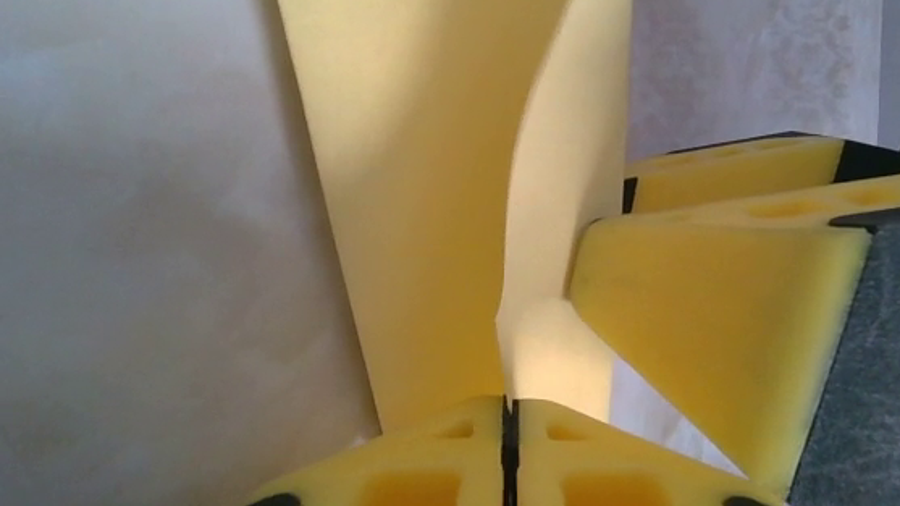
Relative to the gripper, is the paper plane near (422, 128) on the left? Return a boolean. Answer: True
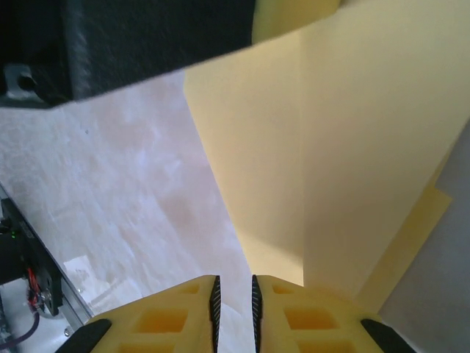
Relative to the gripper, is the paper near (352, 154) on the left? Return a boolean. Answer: False
